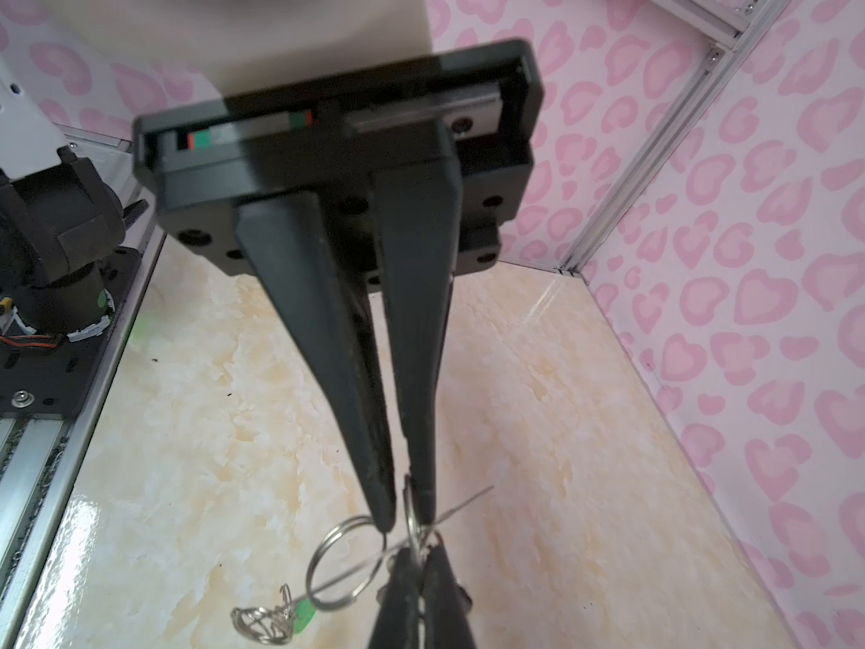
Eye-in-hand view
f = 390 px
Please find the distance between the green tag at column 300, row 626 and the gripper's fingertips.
25.2 centimetres

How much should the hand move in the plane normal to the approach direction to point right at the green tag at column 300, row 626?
left: 8.4 centimetres, then down: 21.1 centimetres

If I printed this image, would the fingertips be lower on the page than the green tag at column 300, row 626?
no

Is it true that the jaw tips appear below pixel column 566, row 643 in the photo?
no

